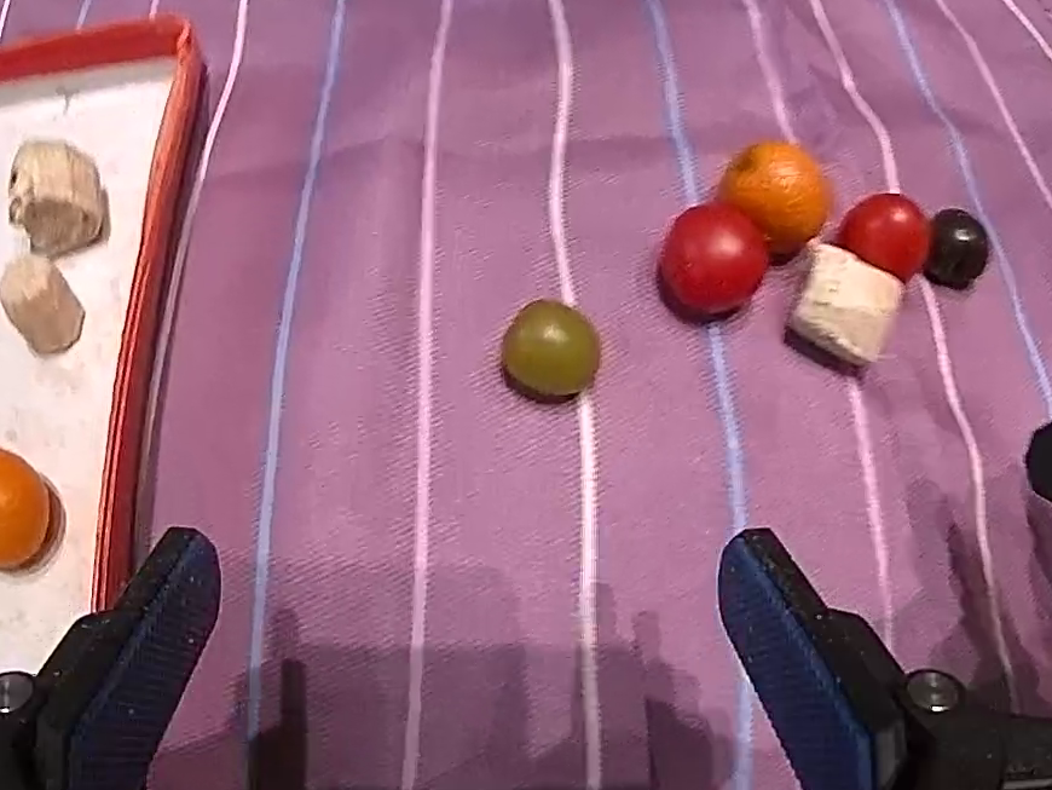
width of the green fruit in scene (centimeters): 2.8
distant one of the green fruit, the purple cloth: purple cloth
